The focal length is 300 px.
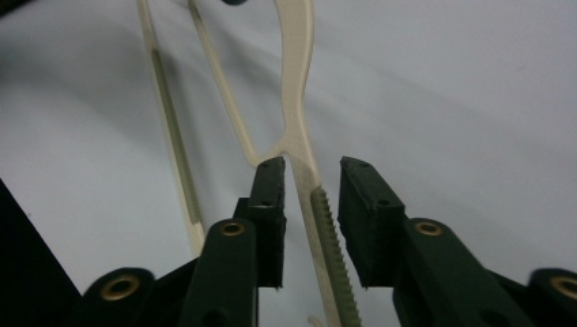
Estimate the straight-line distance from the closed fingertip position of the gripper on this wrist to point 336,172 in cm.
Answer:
6.3

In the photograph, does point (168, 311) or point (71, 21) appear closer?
point (168, 311)

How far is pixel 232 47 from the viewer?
23.5 cm

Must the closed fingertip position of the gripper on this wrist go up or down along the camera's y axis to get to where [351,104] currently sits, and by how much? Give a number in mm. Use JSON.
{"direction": "up", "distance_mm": 45}

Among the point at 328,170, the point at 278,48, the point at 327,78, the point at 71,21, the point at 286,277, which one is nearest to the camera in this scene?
the point at 286,277

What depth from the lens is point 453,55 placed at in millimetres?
205

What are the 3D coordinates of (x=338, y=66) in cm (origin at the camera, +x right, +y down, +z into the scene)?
(3.6, -7.0, 21.2)

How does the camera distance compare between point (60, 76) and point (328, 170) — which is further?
point (60, 76)

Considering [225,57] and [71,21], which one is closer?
[225,57]

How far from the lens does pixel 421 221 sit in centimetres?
7.4

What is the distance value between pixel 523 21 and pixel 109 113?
0.309 metres

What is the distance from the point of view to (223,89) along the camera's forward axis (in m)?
0.214

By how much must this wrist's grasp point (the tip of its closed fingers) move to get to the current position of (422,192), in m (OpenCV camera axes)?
(0.065, 0.010, 0.049)

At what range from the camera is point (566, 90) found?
181mm

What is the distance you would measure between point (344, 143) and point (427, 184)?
2.04 inches

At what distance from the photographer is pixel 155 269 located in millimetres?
157

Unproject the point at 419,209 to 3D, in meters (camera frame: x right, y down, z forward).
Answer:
(0.070, 0.024, 0.157)

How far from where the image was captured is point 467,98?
186 mm

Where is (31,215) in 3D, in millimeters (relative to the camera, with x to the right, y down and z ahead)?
(-158, 33, 182)

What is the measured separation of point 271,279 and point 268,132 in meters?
0.123

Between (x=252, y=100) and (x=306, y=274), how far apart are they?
120 millimetres

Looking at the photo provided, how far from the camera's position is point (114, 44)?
25.4cm

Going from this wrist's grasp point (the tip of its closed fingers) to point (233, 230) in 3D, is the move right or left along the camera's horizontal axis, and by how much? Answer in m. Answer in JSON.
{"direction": "left", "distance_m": 0.022}

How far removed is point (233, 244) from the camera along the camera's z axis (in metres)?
0.066

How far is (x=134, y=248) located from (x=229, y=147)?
0.260 ft

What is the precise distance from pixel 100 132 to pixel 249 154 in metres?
0.113

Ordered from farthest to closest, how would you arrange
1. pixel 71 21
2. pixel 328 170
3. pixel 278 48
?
pixel 71 21 > pixel 278 48 > pixel 328 170
